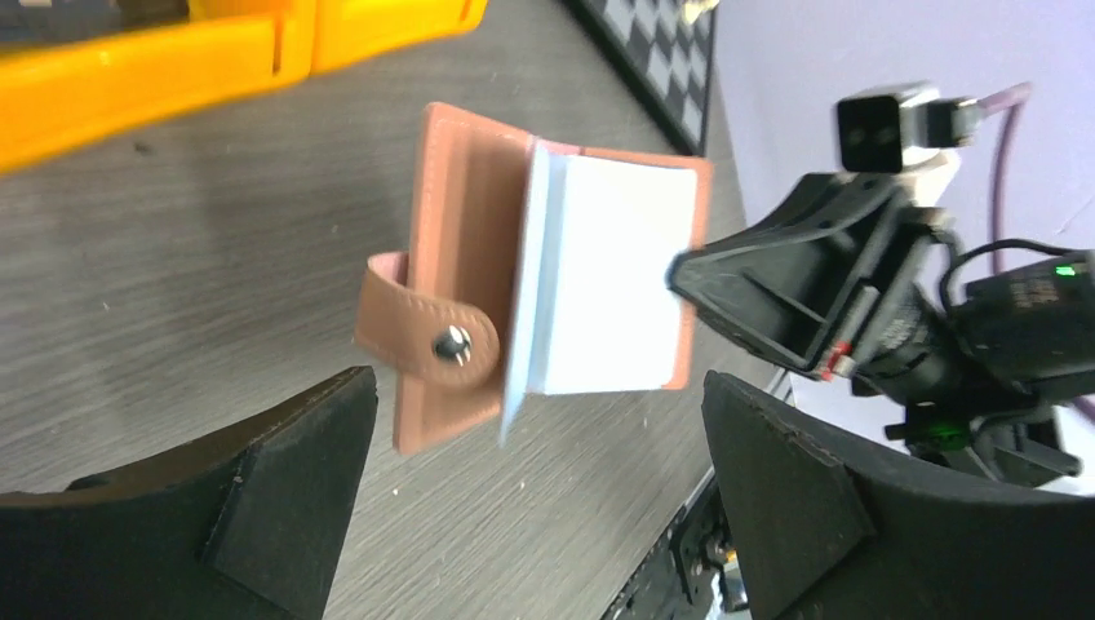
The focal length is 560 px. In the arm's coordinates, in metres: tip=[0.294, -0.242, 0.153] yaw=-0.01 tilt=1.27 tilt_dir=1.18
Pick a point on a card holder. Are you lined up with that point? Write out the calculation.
Card holder: at (435, 304)
Spot straight below the gripper: (459, 386)
Offset right in the picture ~ -0.013 m
Offset up in the picture ~ 0.022 m
Picture right, in the arm's axes = (cos(yaw), sin(yaw)) = (cos(-0.01), sin(-0.01)) = (1.000, -0.010)
Picture up, in the arm's axes = (-sin(yaw), cos(yaw)) = (0.010, 1.000)
Move = offset right * picture right + offset up * picture up = -0.013 * (1.000, -0.010) + 0.022 * (0.010, 1.000) = (-0.013, 0.022) m
Target = tip + move = (0.294, -0.242) + (-0.013, 0.022) = (0.281, -0.220) m
Length of the move = sqrt((-0.013)**2 + 0.022**2) = 0.026 m
Lined up (within 0.02 m)? 0.026 >= 0.02, so no
